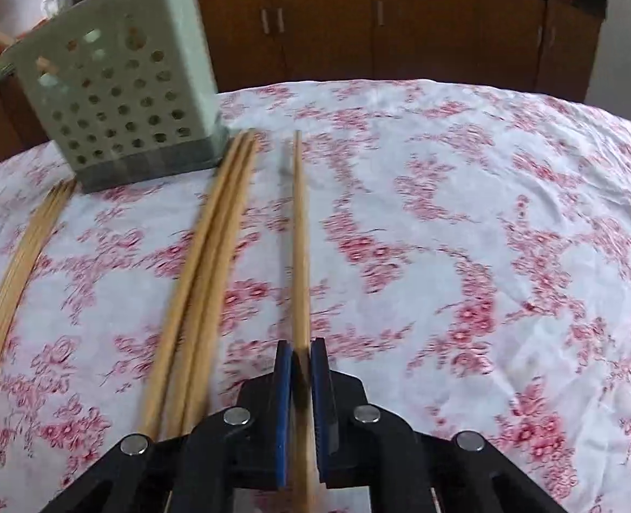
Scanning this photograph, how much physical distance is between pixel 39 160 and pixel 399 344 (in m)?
0.419

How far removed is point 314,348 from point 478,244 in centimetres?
10.3

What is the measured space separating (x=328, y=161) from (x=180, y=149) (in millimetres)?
99

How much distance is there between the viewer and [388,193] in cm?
18.6

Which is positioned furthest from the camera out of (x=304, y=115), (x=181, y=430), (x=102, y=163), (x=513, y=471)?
(x=304, y=115)

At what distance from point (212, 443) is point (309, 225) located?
0.125 meters

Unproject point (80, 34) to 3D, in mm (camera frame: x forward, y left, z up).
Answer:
(123, 133, 129)

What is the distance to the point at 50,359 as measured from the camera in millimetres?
126

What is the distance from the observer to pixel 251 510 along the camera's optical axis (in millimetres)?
88

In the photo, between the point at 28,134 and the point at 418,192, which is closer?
the point at 418,192

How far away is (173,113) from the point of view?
18.4cm

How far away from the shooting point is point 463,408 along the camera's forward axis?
10.6 centimetres

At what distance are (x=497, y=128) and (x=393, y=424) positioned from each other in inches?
10.30

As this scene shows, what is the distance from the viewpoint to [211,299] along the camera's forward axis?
0.141 metres

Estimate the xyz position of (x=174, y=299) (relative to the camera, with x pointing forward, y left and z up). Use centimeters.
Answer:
(14.3, 6.4, -2.0)

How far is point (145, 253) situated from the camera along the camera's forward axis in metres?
0.168

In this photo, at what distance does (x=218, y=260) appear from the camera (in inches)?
6.13

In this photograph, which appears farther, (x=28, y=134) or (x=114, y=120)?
(x=28, y=134)

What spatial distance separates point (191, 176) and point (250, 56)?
1.178m

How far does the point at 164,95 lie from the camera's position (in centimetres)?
17.1

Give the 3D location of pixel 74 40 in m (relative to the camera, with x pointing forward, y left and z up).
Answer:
(0.125, 0.137, 0.128)

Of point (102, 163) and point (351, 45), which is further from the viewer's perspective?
point (351, 45)

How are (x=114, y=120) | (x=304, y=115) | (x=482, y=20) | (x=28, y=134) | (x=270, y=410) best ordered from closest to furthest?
(x=270, y=410), (x=114, y=120), (x=304, y=115), (x=482, y=20), (x=28, y=134)
